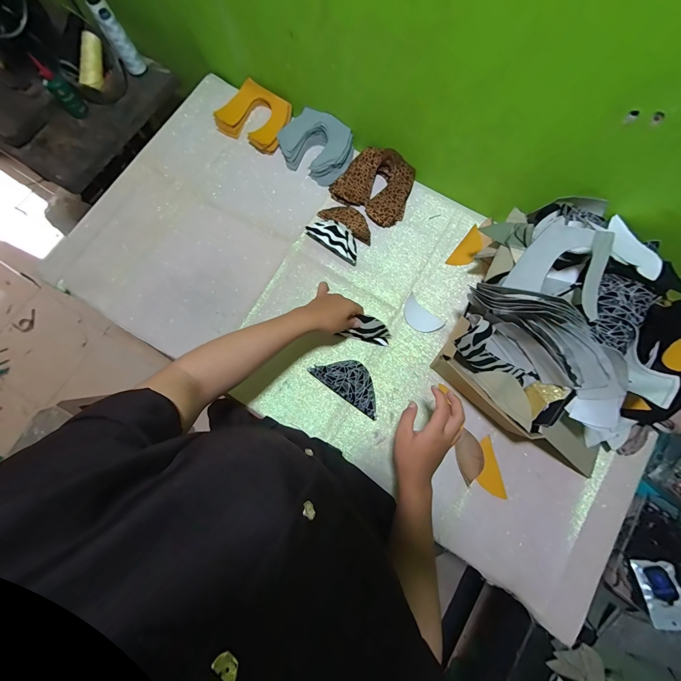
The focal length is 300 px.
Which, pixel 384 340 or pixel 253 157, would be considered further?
pixel 253 157

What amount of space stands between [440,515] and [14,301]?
1882 mm

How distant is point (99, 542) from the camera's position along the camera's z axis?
6.71 inches

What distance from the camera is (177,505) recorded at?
0.20 m

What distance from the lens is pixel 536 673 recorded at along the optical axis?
0.56 metres

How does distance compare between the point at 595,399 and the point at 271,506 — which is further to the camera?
the point at 595,399

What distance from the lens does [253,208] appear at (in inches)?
26.29

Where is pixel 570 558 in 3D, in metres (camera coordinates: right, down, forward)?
(0.382, 0.361, 0.504)

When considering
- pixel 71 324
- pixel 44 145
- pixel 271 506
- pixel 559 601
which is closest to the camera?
pixel 271 506

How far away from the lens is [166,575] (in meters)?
0.18

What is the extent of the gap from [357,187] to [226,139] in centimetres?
32.8

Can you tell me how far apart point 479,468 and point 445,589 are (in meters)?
0.96

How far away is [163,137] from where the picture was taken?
0.69 meters

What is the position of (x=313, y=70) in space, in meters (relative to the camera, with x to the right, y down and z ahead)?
(-0.051, -0.508, 0.572)

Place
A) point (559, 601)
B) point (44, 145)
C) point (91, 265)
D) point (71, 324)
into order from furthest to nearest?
point (71, 324)
point (44, 145)
point (91, 265)
point (559, 601)

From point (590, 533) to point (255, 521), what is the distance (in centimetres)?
59.8

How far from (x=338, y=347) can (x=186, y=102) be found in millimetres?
675

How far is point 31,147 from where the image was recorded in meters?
0.70

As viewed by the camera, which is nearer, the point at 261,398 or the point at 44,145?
the point at 261,398

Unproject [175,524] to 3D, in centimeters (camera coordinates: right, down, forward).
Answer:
(-10.6, 11.9, 19.6)

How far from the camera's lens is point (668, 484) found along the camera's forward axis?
24.16 inches

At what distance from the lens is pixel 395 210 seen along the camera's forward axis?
635mm

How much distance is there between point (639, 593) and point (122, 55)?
1.52 metres
